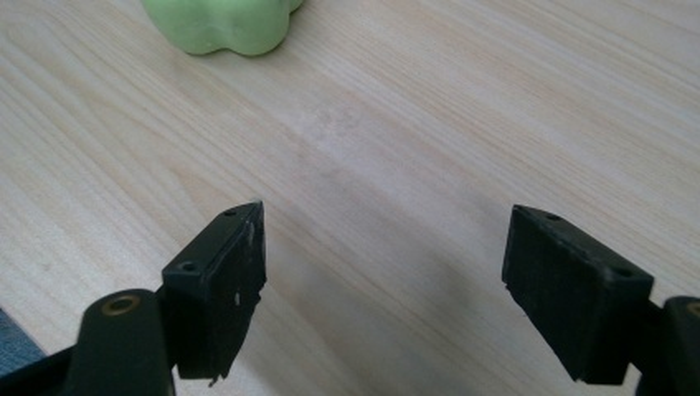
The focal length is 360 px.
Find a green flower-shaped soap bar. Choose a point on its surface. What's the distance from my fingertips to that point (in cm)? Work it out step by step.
Where the fingertips would meet: at (377, 218), depth ≈ 11.2 cm
Green flower-shaped soap bar: at (205, 27), depth ≈ 12.9 cm
Forward = object depth − fingertip depth = 12.9 − 11.2 = 1.7 cm
Right of the fingertips ≈ -6.1 cm
Down from the fingertips ≈ -6.8 cm
Straight-line distance = √(forward² + right² + down²) = √(1.7² + (-6.1)² + (-6.8)²) = 9.3 cm
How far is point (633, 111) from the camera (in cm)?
14.4
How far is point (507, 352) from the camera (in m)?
0.115
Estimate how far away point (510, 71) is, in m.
0.149
